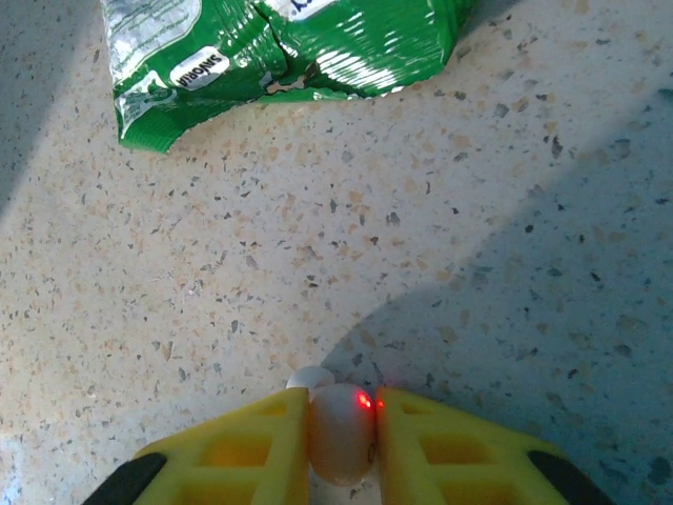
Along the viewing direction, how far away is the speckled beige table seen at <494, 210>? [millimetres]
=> about 87 mm
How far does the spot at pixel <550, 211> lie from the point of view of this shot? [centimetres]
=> about 8.2 cm
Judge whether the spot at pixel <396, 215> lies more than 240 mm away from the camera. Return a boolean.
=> false
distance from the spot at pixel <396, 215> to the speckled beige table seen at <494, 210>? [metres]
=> about 0.022 m
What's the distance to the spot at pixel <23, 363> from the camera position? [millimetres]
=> about 169 mm
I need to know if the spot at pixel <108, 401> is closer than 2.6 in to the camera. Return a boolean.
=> false
